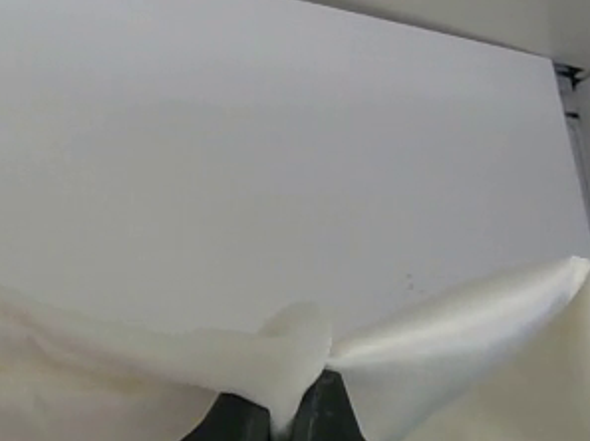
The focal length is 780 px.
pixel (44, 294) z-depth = 571 mm
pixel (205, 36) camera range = 724 mm
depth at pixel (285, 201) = 709 mm
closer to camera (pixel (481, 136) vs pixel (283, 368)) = pixel (283, 368)
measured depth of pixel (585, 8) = 875 mm
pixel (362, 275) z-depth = 728 mm
